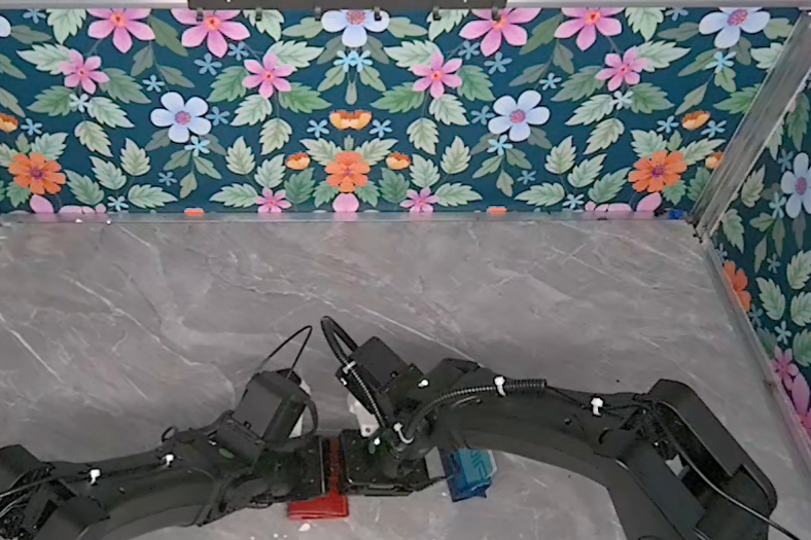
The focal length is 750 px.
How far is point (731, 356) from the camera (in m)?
1.07
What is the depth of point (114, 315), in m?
1.12
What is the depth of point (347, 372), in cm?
78.0
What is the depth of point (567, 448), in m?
0.58
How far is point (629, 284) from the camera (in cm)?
114.9
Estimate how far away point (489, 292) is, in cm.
113.8
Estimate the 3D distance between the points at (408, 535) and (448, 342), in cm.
29.5
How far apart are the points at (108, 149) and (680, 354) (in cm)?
89.7
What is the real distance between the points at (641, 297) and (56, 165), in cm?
92.6
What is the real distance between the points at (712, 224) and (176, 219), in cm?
89.0
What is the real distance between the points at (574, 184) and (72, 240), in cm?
81.8
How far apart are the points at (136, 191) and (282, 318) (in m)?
0.34
